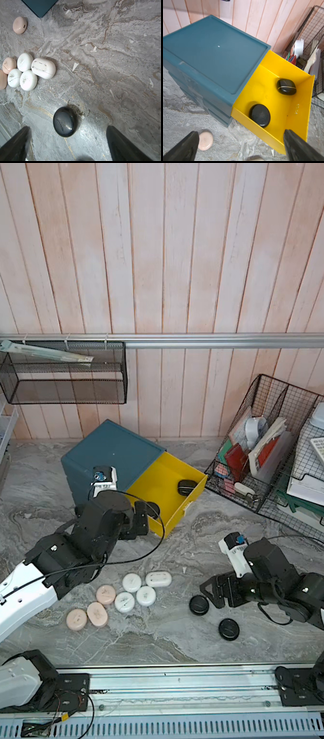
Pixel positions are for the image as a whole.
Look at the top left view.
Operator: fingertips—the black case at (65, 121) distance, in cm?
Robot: 6.8
